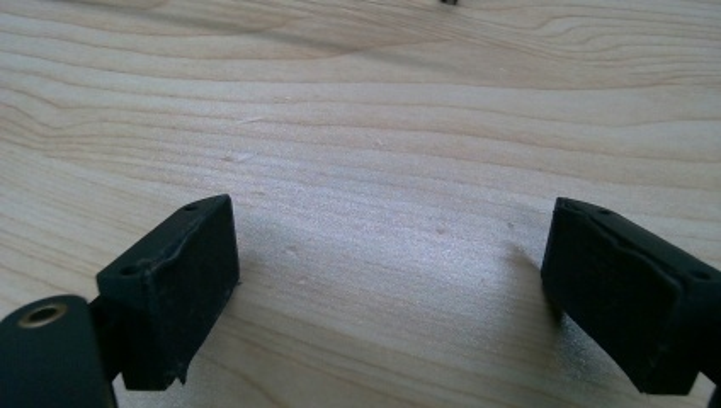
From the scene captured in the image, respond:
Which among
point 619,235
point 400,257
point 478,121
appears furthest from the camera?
point 478,121

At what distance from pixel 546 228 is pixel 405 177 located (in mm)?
43

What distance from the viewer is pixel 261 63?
5.27 inches

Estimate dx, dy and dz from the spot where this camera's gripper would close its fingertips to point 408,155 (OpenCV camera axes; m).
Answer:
(0.007, -0.022, 0.004)

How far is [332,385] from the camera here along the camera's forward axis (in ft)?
0.286

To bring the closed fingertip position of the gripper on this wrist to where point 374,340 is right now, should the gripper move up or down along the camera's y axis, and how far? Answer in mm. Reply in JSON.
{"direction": "down", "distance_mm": 27}

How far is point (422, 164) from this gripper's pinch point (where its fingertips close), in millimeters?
22

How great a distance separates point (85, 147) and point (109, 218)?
0.030 metres

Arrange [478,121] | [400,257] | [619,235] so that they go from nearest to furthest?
[619,235], [400,257], [478,121]

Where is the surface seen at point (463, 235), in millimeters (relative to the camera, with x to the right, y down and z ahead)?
(29, 9, 104)

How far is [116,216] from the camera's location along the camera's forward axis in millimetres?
107

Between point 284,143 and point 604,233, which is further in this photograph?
point 284,143

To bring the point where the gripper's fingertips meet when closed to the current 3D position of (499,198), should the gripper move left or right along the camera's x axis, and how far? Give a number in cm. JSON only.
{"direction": "right", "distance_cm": 3.3}

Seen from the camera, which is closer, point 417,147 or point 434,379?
point 434,379

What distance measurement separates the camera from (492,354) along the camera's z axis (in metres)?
0.090

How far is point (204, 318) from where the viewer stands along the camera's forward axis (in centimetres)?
7.3

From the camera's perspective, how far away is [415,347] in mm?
91

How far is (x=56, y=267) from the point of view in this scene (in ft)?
0.328

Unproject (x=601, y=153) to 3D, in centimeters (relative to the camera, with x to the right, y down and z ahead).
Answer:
(7.7, -1.6, 11.7)

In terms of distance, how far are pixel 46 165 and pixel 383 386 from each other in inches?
4.74

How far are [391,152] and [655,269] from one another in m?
0.074

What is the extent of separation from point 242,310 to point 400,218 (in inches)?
1.94

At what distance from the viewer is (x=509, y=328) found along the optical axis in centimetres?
9.3

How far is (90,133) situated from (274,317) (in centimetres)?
8.8

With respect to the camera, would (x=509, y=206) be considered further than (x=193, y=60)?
No

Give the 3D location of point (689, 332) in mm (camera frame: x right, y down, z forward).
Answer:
(52, 20, 58)

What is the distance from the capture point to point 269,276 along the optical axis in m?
0.099
